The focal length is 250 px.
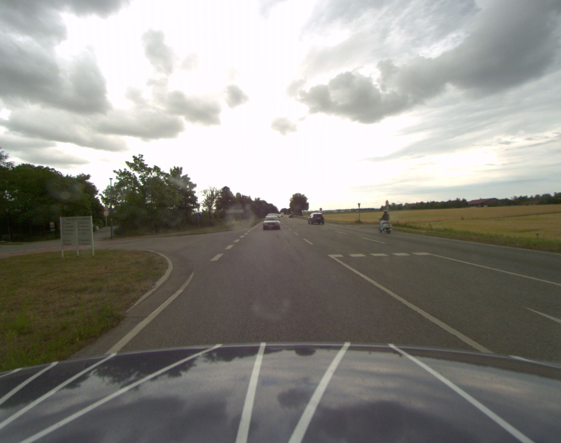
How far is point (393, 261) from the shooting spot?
8641 millimetres

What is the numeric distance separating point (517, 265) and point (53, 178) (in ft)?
181

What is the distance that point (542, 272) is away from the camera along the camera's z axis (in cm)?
697

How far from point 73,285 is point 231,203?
57.9 m

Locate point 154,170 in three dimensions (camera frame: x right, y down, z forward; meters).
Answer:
(-16.31, -6.56, 30.83)

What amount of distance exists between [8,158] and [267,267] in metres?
42.0

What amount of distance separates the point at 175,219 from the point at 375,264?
3398 cm

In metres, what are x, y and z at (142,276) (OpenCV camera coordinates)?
(-3.78, 1.51, 6.54)

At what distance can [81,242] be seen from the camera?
396 inches

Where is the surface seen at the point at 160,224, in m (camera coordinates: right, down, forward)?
(-16.61, 0.45, 33.11)

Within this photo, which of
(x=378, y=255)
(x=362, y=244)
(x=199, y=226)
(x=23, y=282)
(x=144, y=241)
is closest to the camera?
(x=23, y=282)

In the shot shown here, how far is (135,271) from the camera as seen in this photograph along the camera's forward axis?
7.30m

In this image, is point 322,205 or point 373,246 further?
point 322,205

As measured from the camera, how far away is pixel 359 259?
908 centimetres

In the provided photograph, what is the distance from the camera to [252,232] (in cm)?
2364

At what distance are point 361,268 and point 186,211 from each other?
36.2 m

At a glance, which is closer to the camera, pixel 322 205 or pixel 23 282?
pixel 23 282

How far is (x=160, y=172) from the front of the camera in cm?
3105

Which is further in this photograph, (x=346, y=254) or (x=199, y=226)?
(x=199, y=226)

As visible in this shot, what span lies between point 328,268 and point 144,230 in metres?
30.2

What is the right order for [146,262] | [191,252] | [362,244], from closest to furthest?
[146,262] < [191,252] < [362,244]

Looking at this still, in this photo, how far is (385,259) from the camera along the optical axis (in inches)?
356

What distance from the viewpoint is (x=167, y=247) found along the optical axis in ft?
46.7
